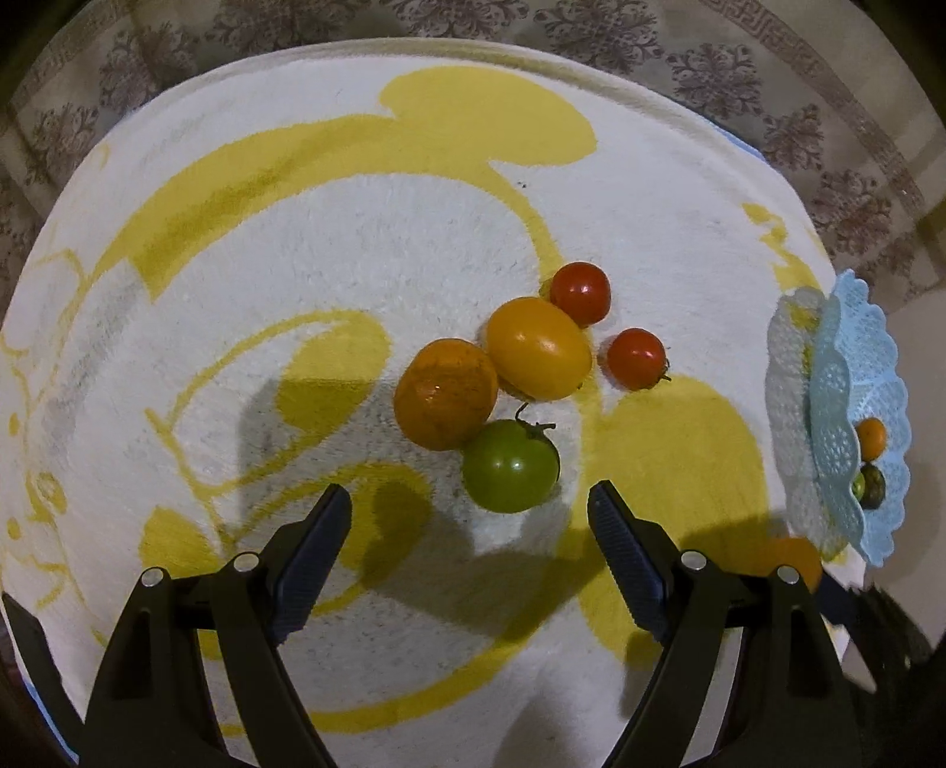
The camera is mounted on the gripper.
### Of the two sideways gaps around the cloth located at (237, 276), is the gap to the left border the smaller one? Format: JSON
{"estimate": "yes"}

### If we cropped this photo down to only its left half, would the part of the cloth located at (237, 276) still be in it? Format: JSON
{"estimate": "yes"}

